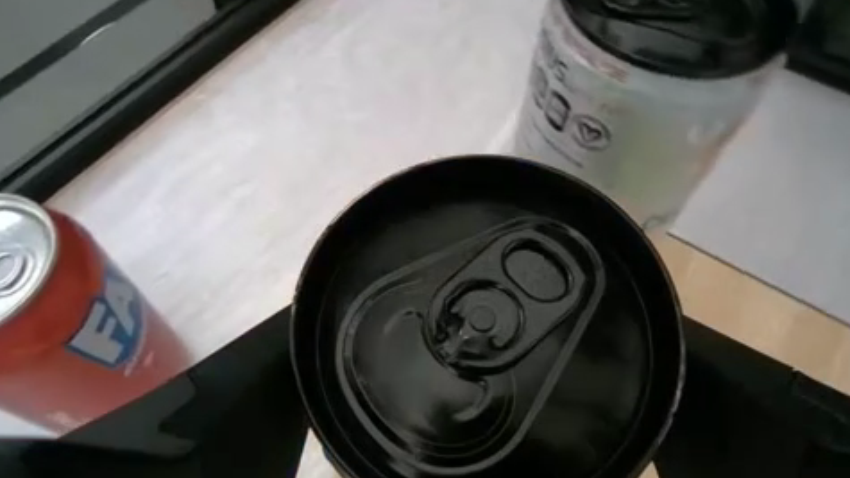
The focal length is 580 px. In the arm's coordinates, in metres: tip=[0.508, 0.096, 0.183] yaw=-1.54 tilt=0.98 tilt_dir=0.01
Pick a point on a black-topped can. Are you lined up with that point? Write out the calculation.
Black-topped can: at (670, 25)
Where the gripper would land if lowered straight down: (459, 324)
Offset right in the picture ≈ 0.050 m
Offset up in the picture ≈ 0.064 m
Picture right, in the arm's axes = (cos(yaw), sin(yaw)) = (cos(-1.54), sin(-1.54)) = (0.031, -1.000)
Picture up, in the arm's axes = (-sin(yaw), cos(yaw)) = (1.000, 0.031)
Move = offset right * picture right + offset up * picture up = 0.050 * (0.031, -1.000) + 0.064 * (1.000, 0.031) = (0.066, -0.048) m
New position = tip + move = (0.508, 0.096) + (0.066, -0.048) = (0.574, 0.048) m
Length of the move = sqrt(0.066^2 + (-0.048)^2) = 0.082 m
Lined up (within 0.02 m)? 0.082 >= 0.02, so no
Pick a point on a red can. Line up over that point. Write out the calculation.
Red can: at (9, 312)
Where the gripper would land if lowered straight down: (459, 324)
Offset right in the picture ≈ -0.130 m
Offset up in the picture ≈ 0.033 m
Picture right, in the arm's axes = (cos(yaw), sin(yaw)) = (cos(-1.54), sin(-1.54)) = (0.031, -1.000)
Picture up, in the arm's axes = (-sin(yaw), cos(yaw)) = (1.000, 0.031)
Move = offset right * picture right + offset up * picture up = -0.130 * (0.031, -1.000) + 0.033 * (1.000, 0.031) = (0.029, 0.131) m
New position = tip + move = (0.508, 0.096) + (0.029, 0.131) = (0.537, 0.227) m
Length of the move = sqrt(0.029^2 + 0.131^2) = 0.134 m
Lined up before moving (within 0.02 m)? 0.134 >= 0.02, so no
